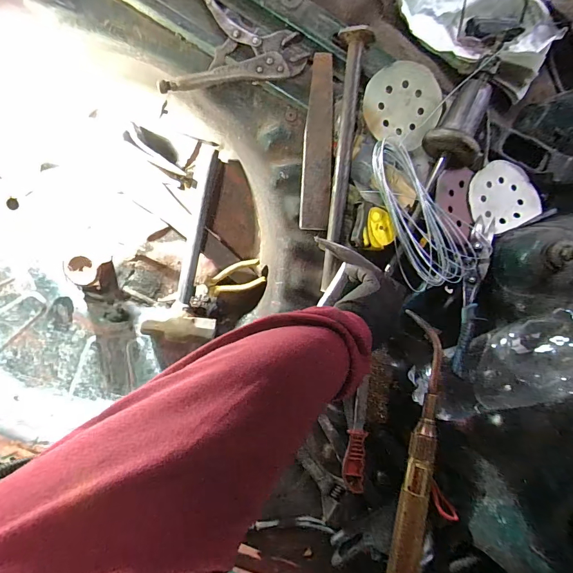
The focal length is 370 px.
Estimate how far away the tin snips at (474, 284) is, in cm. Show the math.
Edges: (486, 218), (458, 375)
Real size: about 22.5 cm
Size in the image = sqrt((486 - 458)^2 + (375 - 218)^2) = 159 px
Distance from the camera = focal length * real size / size in the image = 370 * 22.5 / 159 = 52.4 cm
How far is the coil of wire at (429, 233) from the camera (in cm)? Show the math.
Edges: (377, 141), (457, 283)
Real size: about 23.4 cm
Size in the image = sqrt((457 - 377)^2 + (283 - 141)^2) = 163 px
Distance from the camera = focal length * real size / size in the image = 370 * 23.4 / 163 = 53.1 cm
